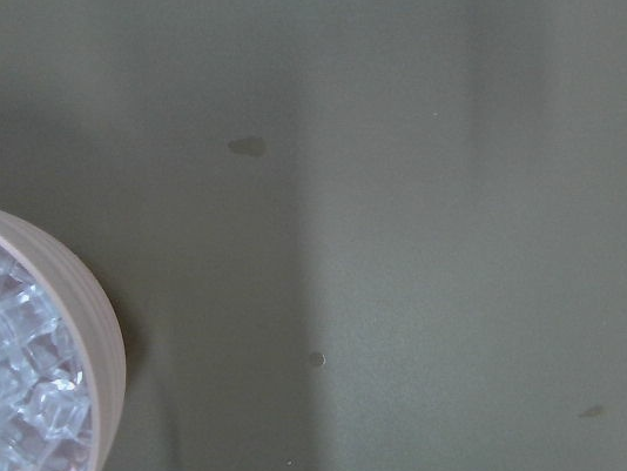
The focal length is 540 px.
### depth check: the point at x=311, y=389 vs the point at x=21, y=308, which is farther
the point at x=311, y=389

### depth from camera for the point at x=563, y=110
Measure in centimetres.
roughly 29.9 cm

### depth from camera for the point at x=574, y=394
Measure in centimetres.
roughly 32.3 cm

### Report the depth value at the point at x=276, y=34. Measure in centimetres.
roughly 31.2 cm

### Check whether the distance from the camera to the point at x=382, y=139 is below 21 cm. (Y/N)
N

### distance camera the point at x=354, y=33
Measure in centimetres.
roughly 30.7 cm

### need distance the point at x=311, y=389 to the point at x=574, y=394
Measure in centimetres.
roughly 15.9 cm

